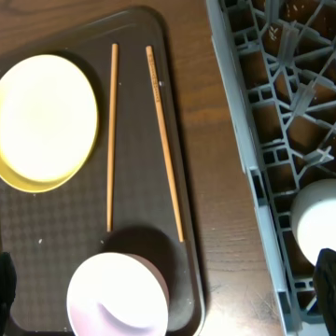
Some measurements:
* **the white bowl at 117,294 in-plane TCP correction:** 52 millimeters left, 223 millimeters down.
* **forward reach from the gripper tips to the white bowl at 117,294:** 198 millimeters.
